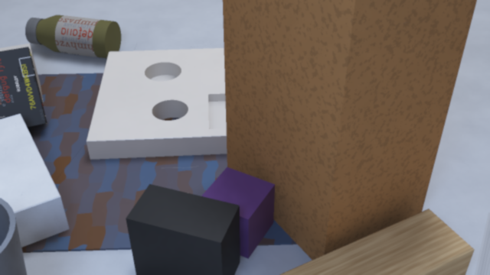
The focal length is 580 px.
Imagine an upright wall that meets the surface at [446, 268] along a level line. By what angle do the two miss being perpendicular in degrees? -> 90
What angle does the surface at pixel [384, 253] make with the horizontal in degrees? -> 0
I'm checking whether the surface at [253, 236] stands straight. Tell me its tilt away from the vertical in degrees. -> 0
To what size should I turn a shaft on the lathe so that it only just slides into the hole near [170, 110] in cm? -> 3.4
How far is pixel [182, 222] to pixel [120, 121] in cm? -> 18.0
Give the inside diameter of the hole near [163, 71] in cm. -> 3.8
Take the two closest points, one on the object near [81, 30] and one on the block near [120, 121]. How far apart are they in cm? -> 1.0
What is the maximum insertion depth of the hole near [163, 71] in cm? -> 1.6
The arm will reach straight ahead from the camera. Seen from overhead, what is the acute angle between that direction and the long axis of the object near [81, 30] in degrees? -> 76
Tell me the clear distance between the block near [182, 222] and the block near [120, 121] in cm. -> 10.0
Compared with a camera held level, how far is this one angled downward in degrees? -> 38
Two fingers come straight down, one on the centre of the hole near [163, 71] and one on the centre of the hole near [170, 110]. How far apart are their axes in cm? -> 7.0
